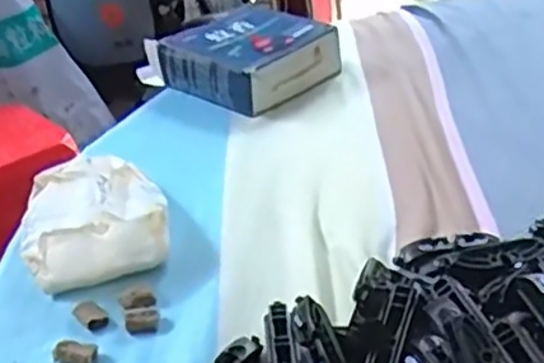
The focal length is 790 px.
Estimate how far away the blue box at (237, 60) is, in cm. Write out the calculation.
Endpoints: (175, 89), (334, 26)
True span ≈ 18.1 cm
Span in pixels = √((334 - 175)² + (89 - 26)²) = 171 px
Distance from the camera = focal length × true span / span in pixels = 790 × 18.1 / 171 = 83.6 cm
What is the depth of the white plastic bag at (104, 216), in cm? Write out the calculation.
Endpoints: (20, 228), (169, 229)
True span ≈ 11.6 cm
Span in pixels = √((169 - 20)² + (229 - 228)²) = 149 px
Distance from the camera = focal length × true span / span in pixels = 790 × 11.6 / 149 = 61.5 cm
